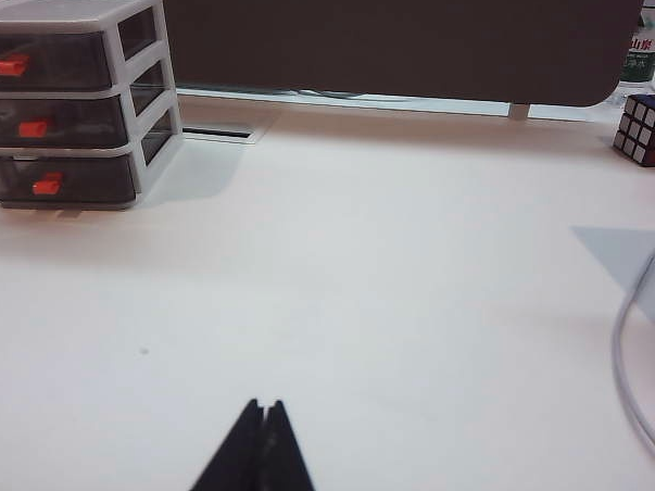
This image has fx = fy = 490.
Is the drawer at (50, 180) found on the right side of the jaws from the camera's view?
no
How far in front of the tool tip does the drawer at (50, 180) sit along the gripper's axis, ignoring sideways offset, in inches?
13
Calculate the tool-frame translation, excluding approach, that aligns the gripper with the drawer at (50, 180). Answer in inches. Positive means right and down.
[-9, 4]
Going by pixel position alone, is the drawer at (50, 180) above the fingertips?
yes
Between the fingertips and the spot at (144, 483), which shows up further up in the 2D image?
the fingertips
